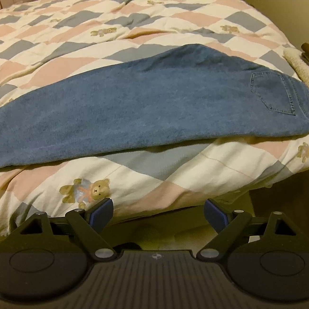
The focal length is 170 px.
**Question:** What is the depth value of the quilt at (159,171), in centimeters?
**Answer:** 26.1

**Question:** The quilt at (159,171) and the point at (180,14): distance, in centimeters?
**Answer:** 61.0

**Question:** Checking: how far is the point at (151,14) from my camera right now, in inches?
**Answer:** 19.7

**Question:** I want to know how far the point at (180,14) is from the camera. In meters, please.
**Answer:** 0.510

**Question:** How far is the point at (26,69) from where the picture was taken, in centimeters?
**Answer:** 37.2

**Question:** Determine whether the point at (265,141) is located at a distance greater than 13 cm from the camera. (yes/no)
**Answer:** yes

